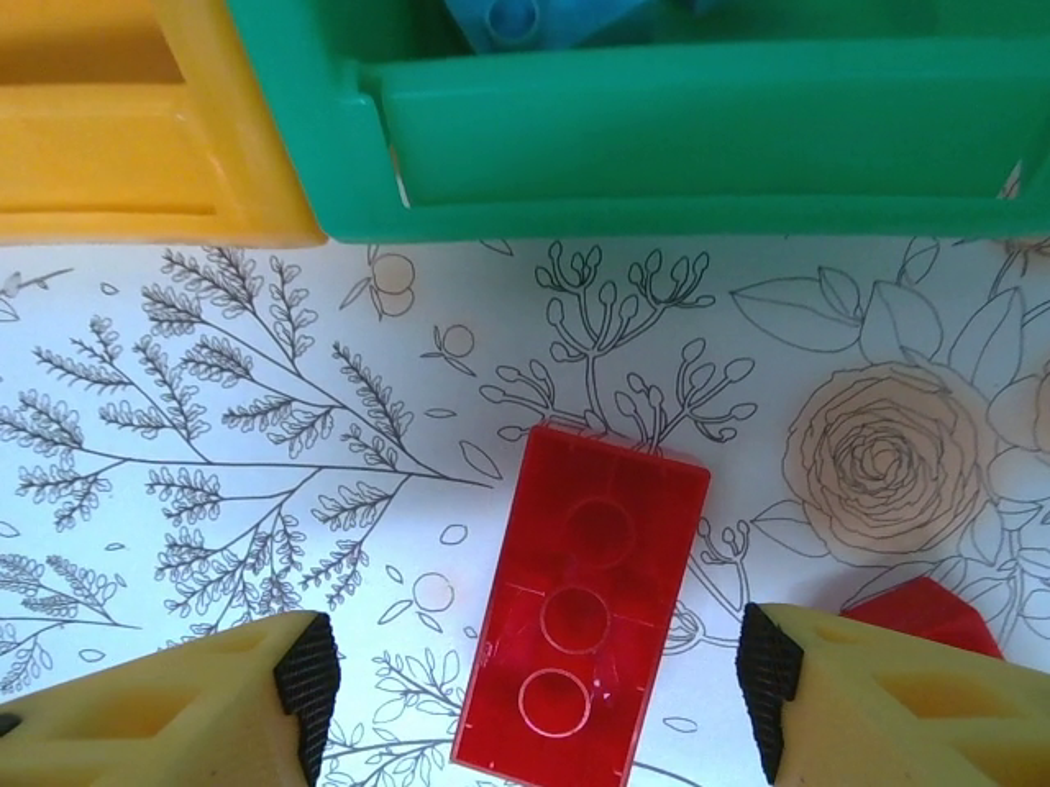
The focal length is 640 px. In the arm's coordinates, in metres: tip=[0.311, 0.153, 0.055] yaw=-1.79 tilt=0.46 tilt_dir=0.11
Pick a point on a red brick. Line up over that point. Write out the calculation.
Red brick: pixel (584, 617)
Where the gripper would land: (555, 592)
Error right in the image ~ 0.005 m
Error up in the image ~ -0.004 m
Image right, in the arm's axes = (cos(yaw), sin(yaw)) = (cos(-1.79), sin(-1.79)) = (-0.217, -0.976)
Image up, in the arm's axes = (-sin(yaw), cos(yaw)) = (0.976, -0.217)
Move = error right * image right + error up * image up = 0.005 * (-0.217, -0.976) + (-0.004) * (0.976, -0.217) = (-0.005, -0.004) m
New position = tip + move = (0.311, 0.153) + (-0.005, -0.004) = (0.306, 0.149) m
Length of the move = sqrt((-0.005)**2 + (-0.004)**2) = 0.006 m
Lined up already (within 0.02 m)? 0.006 < 0.02, so yes
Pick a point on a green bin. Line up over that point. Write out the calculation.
Green bin: pixel (689, 148)
Where the gripper would land: (555, 592)
Error right in the image ~ 0.022 m
Error up in the image ~ 0.071 m
Image right, in the arm's axes = (cos(yaw), sin(yaw)) = (cos(-1.79), sin(-1.79)) = (-0.217, -0.976)
Image up, in the arm's axes = (-sin(yaw), cos(yaw)) = (0.976, -0.217)
Move = error right * image right + error up * image up = 0.022 * (-0.217, -0.976) + 0.071 * (0.976, -0.217) = (0.065, -0.037) m
New position = tip + move = (0.311, 0.153) + (0.065, -0.037) = (0.376, 0.116) m
Length of the move = sqrt(0.065**2 + (-0.037)**2) = 0.075 m
Lined up already (within 0.02 m)? 0.075 >= 0.02, so no
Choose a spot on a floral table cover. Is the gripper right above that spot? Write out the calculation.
Floral table cover: pixel (197, 409)
Where the gripper would land: (555, 592)
Error right in the image ~ -0.084 m
Error up in the image ~ 0.033 m
Image right, in the arm's axes = (cos(yaw), sin(yaw)) = (cos(-1.79), sin(-1.79)) = (-0.217, -0.976)
Image up, in the arm's axes = (-sin(yaw), cos(yaw)) = (0.976, -0.217)
Move = error right * image right + error up * image up = -0.084 * (-0.217, -0.976) + 0.033 * (0.976, -0.217) = (0.050, 0.075) m
New position = tip + move = (0.311, 0.153) + (0.050, 0.075) = (0.361, 0.228) m
Length of the move = sqrt(0.050**2 + 0.075**2) = 0.090 m
Lined up (within 0.02 m)? 0.090 >= 0.02, so no
